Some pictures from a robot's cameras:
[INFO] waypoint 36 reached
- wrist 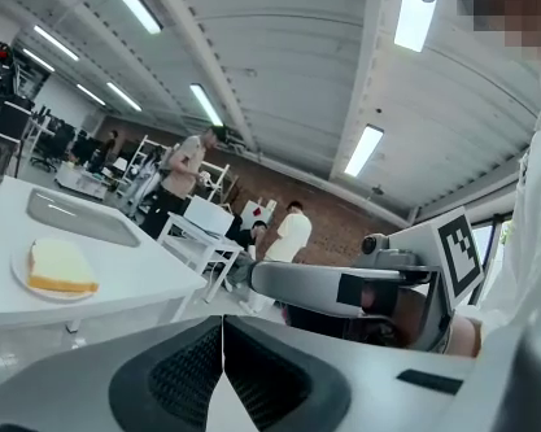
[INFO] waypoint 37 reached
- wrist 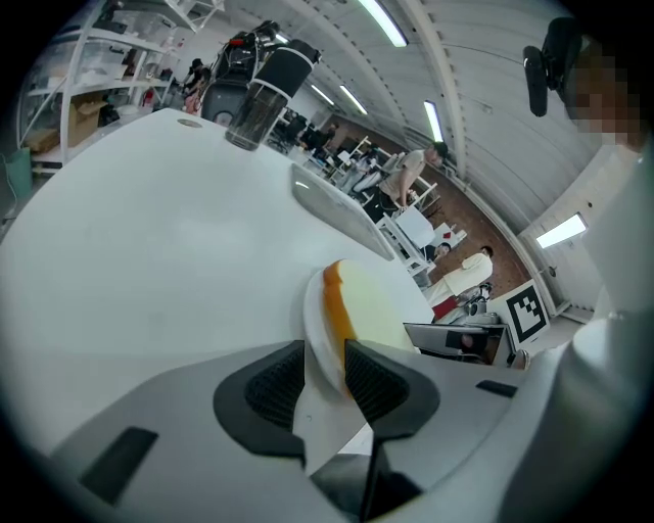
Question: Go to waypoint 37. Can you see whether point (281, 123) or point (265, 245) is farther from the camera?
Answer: Point (281, 123).

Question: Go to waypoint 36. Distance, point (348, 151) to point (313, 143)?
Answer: 2 feet.

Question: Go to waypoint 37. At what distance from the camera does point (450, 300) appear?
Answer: 9 feet.

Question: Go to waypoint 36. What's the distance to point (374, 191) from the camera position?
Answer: 10 feet.

